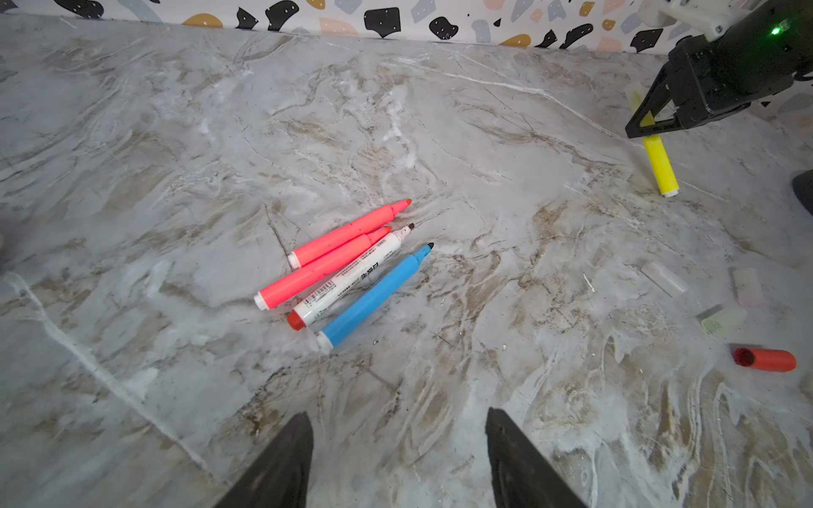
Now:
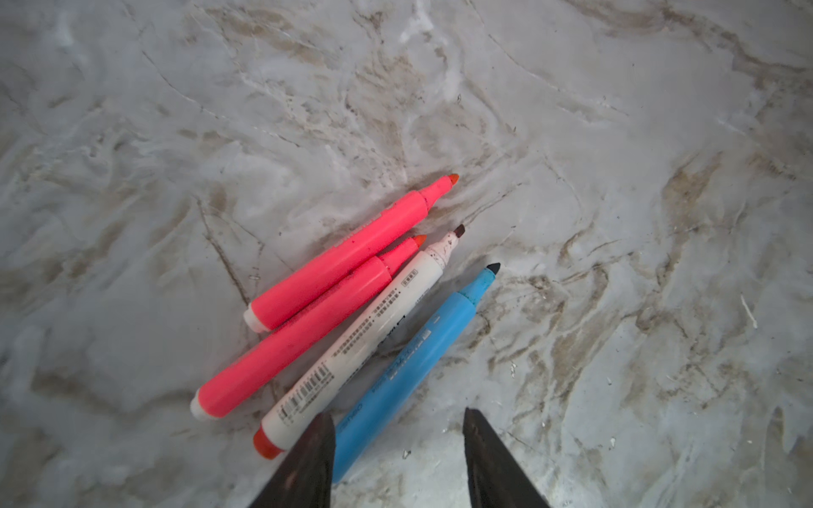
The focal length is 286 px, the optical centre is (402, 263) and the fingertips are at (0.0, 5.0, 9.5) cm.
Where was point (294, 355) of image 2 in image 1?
[313, 279]
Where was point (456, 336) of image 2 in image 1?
[407, 278]
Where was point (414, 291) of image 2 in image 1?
[384, 250]
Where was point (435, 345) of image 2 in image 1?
[393, 277]
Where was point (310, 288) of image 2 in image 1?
[326, 246]
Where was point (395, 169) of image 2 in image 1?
[377, 197]
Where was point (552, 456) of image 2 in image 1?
[466, 351]
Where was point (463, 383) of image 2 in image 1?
[411, 307]
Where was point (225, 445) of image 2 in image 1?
[266, 328]
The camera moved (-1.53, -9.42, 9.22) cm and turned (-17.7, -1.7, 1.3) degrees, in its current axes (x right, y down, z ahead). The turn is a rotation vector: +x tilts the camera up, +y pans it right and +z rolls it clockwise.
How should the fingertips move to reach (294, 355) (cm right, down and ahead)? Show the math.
Match in image 1: (313, 279)
Lens distortion: small
Corrected for the turn = (313, 279) rotated by (17.7, 1.7, -1.3) degrees = (319, 191)
Disparity in y = 191 - 355 = -164 px
Pixels from centre = 191 - 263 = -72 px
Depth = (focal length * move down - pixels from centre * move ahead) / disparity = (286 * (-9.42) - (-72) * 9.22) / (-164) = (-2694.12 - (-663.84)) / (-164) = -2030.28 / (-164) = 12.4 cm
Right of the camera: about -4.7 cm
Down from the camera: about 3.7 cm
From the fingertips = (right, down, depth) - fingertips = (-4.7, 3.7, 12.4) - (0.0, 5.0, 9.5) = (-4.7, -1.3, 2.9) cm
Would closing now pinch that exact spot? no
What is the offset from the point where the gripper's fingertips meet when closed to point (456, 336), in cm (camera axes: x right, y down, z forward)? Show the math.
Match in image 1: (407, 278)
Lens distortion: small
Corrected for the turn = (407, 278) rotated by (17.7, 1.7, -1.3) degrees = (415, 188)
Disparity in y = 188 - 336 = -148 px
Pixels from centre = 188 - 263 = -75 px
Depth = (focal length * move down - pixels from centre * move ahead) / disparity = (286 * (-9.42) - (-75) * 9.22) / (-148) = (-2694.12 - (-691.5)) / (-148) = -2002.62 / (-148) = 13.5 cm
Right of the camera: about 2.5 cm
Down from the camera: about 3.2 cm
From the fingertips = (right, down, depth) - fingertips = (2.5, 3.2, 13.5) - (0.0, 5.0, 9.5) = (2.5, -1.8, 4.0) cm
Would closing now pinch that exact spot? no
